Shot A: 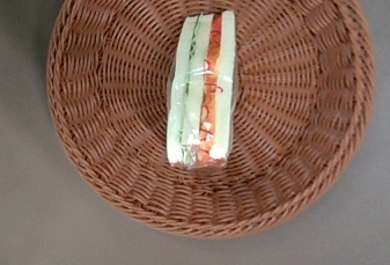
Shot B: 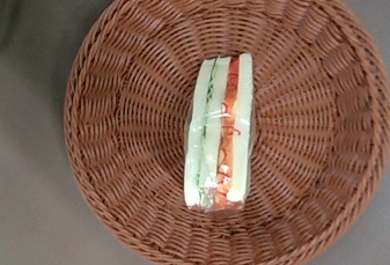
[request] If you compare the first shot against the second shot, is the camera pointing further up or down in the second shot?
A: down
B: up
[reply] B: up
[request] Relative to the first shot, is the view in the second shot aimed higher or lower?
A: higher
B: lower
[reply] A: higher
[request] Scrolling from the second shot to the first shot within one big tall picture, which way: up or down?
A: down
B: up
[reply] A: down
